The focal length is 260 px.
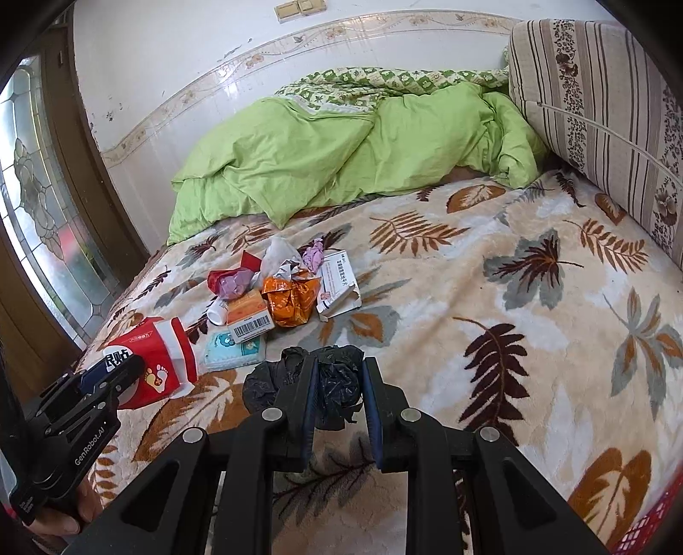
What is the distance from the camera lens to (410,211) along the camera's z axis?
0.447m

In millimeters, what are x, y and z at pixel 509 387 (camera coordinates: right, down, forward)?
(132, 71, 160)

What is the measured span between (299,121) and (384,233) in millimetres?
394

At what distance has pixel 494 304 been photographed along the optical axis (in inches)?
9.11

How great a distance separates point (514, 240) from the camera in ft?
0.964

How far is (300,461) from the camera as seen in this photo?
66 millimetres

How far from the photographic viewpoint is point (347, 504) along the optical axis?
133 millimetres

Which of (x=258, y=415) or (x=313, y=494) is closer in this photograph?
(x=258, y=415)

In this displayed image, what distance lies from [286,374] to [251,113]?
73.2 centimetres

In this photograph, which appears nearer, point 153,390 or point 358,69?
point 153,390

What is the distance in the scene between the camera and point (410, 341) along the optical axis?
8.95 inches

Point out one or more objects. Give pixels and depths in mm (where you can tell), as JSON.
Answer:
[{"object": "crumpled black plastic bag", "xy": [337, 384], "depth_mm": 115}, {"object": "blue tissue pack", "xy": [233, 348], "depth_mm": 267}, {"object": "white medicine box", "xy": [340, 284]}, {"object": "orange foil wrapper", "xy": [290, 301], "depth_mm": 282}, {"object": "glazed door", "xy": [39, 214]}]

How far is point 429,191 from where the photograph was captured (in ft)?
1.692

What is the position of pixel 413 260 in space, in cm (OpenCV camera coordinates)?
(10.0, -4.4, 33.0)

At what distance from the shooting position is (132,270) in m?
0.920

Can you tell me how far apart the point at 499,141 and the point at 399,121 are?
0.257 metres

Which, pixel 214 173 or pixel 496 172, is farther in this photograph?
pixel 214 173

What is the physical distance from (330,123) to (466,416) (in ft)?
2.070
